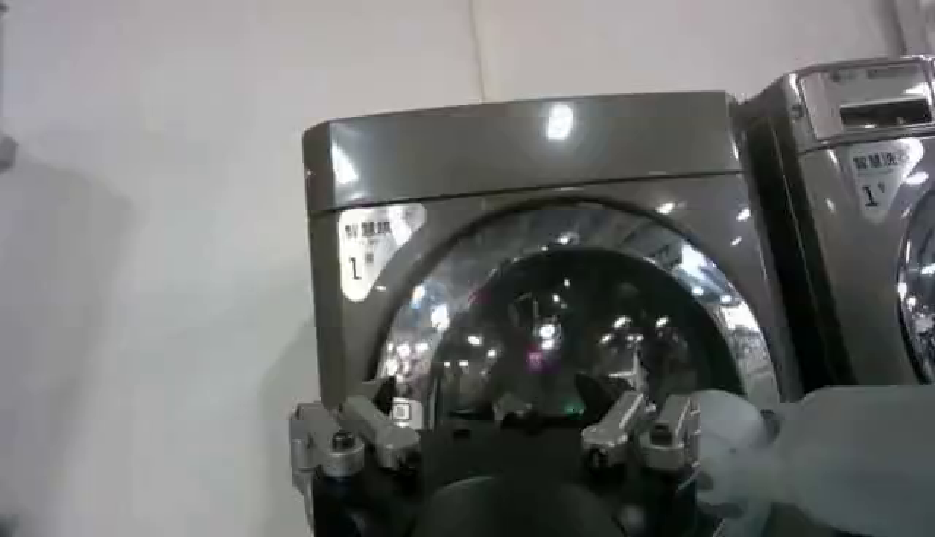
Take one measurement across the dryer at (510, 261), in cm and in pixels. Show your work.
Physical span ≈ 64.5 cm
Edges: (313, 275), (761, 245)
Span in the image = √((761 − 313)² + (275 − 245)²) = 449 px
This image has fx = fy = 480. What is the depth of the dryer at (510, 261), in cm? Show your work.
Depth = focal length × physical span / span in the image = 480 × 64.5 / 449 = 69.0 cm
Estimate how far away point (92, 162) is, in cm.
137.4
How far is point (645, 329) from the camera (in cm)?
68.0
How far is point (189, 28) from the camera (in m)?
1.49
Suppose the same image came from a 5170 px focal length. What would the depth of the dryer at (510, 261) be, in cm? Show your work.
Depth = focal length × physical span / span in the image = 5170 × 64.5 / 449 = 742.7 cm
